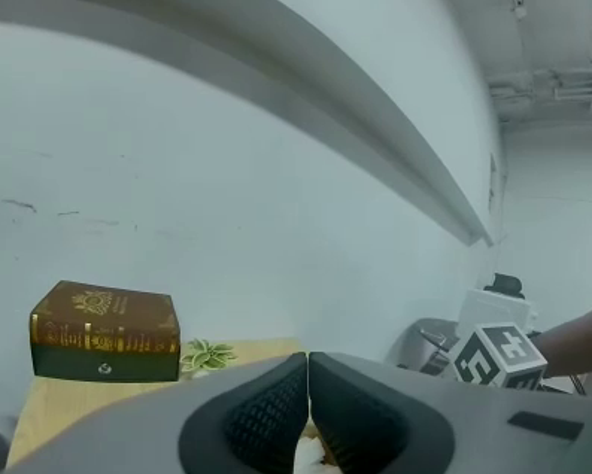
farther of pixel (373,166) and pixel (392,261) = Pixel (392,261)
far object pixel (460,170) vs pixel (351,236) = Pixel (460,170)
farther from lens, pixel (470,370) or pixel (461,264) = Pixel (461,264)
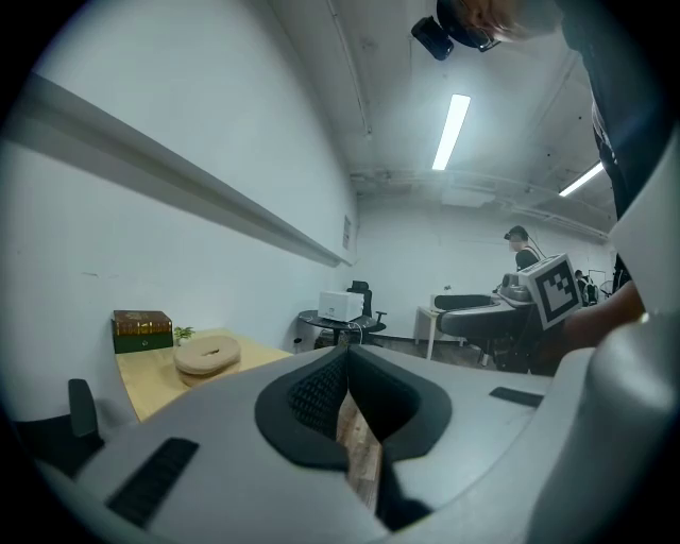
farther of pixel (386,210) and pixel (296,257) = Pixel (386,210)
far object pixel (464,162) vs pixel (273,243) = Pixel (464,162)
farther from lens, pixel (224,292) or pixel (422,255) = Pixel (422,255)
